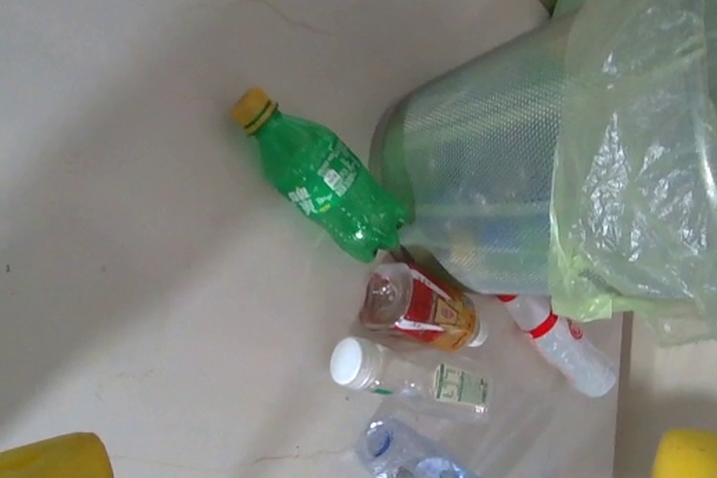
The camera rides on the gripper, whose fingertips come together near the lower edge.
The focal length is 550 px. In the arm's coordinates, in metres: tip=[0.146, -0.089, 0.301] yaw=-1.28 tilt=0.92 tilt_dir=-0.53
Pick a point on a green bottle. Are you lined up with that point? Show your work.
Green bottle: pixel (323, 189)
Going straight down, the gripper lands at: (23, 371)
Error right in the image ≈ 0.171 m
Error up in the image ≈ 0.123 m
Image right, in the arm's axes = (cos(yaw), sin(yaw)) = (cos(-1.28), sin(-1.28)) = (0.287, -0.958)
Image up, in the arm's axes = (-sin(yaw), cos(yaw)) = (0.958, 0.287)
Move = error right × image right + error up × image up = 0.171 × (0.287, -0.958) + 0.123 × (0.958, 0.287) = (0.167, -0.129) m
Goal = tip + move = (0.146, -0.089) + (0.167, -0.129) = (0.313, -0.218) m
Length of the move = √(0.167² + (-0.129)²) = 0.211 m
Lined up (within 0.02 m)? 0.211 ≥ 0.02, so no
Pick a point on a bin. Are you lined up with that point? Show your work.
Bin: pixel (482, 182)
Going straight down, the gripper lands at: (23, 371)
Error right in the image ≈ 0.264 m
Error up in the image ≈ 0.130 m
Image right, in the arm's axes = (cos(yaw), sin(yaw)) = (cos(-1.28), sin(-1.28)) = (0.287, -0.958)
Image up, in the arm's axes = (-sin(yaw), cos(yaw)) = (0.958, 0.287)
Move = error right × image right + error up × image up = 0.264 × (0.287, -0.958) + 0.130 × (0.958, 0.287) = (0.200, -0.216) m
Goal = tip + move = (0.146, -0.089) + (0.200, -0.216) = (0.346, -0.305) m
Length of the move = √(0.200² + (-0.216)²) = 0.294 m
Lined up (within 0.02 m)? 0.294 ≥ 0.02, so no
